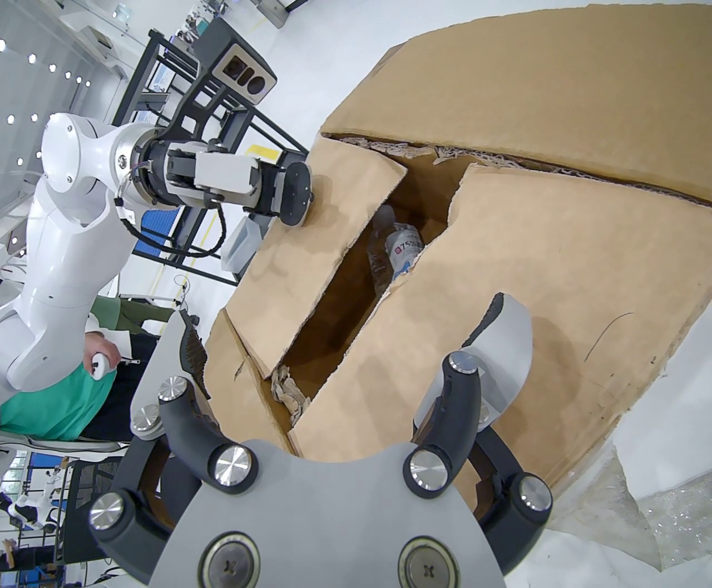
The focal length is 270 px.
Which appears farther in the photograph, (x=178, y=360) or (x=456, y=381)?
(x=178, y=360)

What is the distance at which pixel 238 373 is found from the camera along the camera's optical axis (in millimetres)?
257

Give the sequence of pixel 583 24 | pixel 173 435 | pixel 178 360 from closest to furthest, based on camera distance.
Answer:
pixel 173 435 < pixel 178 360 < pixel 583 24

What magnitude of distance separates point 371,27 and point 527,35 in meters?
2.578

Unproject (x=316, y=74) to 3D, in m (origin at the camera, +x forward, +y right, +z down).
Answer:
(2.336, -0.207, -1.905)

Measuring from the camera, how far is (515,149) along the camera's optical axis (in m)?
0.130

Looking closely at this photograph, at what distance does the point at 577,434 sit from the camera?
9.3 cm

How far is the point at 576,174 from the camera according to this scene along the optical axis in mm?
113

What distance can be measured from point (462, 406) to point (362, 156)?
0.218 meters

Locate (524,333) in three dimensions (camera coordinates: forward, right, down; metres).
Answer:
(0.076, 0.054, 0.014)

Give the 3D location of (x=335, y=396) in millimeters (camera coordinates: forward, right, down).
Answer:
(176, -3, 72)

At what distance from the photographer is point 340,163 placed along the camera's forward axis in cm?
24.8

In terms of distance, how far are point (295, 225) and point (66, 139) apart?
0.725ft

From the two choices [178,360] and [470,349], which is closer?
[470,349]

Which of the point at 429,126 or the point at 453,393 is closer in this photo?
the point at 453,393

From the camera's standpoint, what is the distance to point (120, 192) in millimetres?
233

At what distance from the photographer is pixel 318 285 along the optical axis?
0.756 ft

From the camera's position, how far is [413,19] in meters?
1.624

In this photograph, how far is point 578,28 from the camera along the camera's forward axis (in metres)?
0.124

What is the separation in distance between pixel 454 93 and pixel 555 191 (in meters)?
0.100

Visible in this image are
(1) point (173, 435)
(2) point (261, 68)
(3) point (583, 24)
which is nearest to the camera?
(1) point (173, 435)

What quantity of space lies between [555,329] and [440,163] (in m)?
0.127

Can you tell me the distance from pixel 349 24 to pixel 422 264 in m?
3.067
